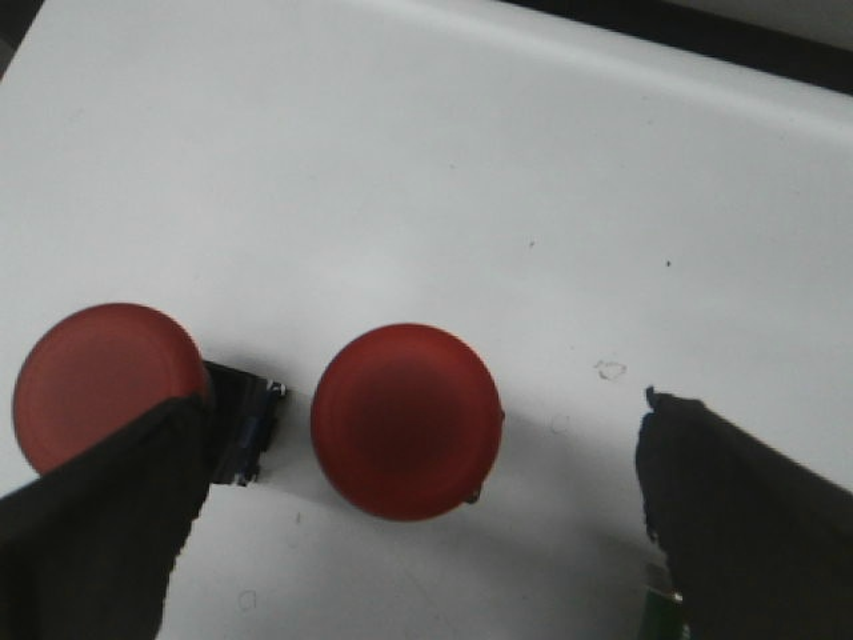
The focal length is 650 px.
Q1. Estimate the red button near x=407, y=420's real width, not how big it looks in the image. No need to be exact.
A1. It measures about 4 cm.

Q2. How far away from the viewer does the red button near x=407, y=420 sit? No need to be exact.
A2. 13 cm.

